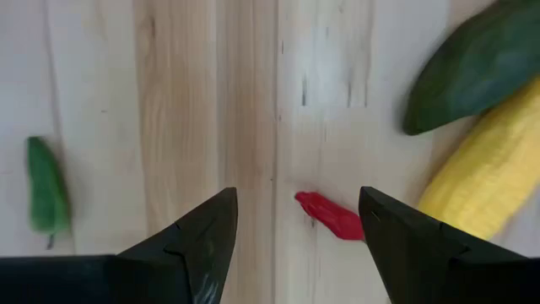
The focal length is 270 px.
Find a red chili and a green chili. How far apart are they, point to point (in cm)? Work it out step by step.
Red chili: pixel (333, 218), depth ≈ 15.8 cm
Green chili: pixel (45, 194), depth ≈ 14.8 cm
Difference in the image plane ≈ 16.1 cm
Depth difference = 15.8 − 14.8 = 1.0 cm
Straight-line distance = √(difference in the image plane² + depth difference²) = √(16.1² + 1.0²) = 16.1 cm
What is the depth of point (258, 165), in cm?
16.3
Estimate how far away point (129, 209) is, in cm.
16.2
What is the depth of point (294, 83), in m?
0.16
